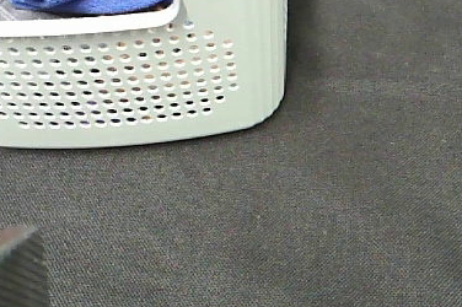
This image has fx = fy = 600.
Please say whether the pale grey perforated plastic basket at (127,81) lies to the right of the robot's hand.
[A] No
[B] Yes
A
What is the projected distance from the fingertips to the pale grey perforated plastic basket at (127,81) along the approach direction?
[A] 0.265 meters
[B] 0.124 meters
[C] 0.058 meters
A
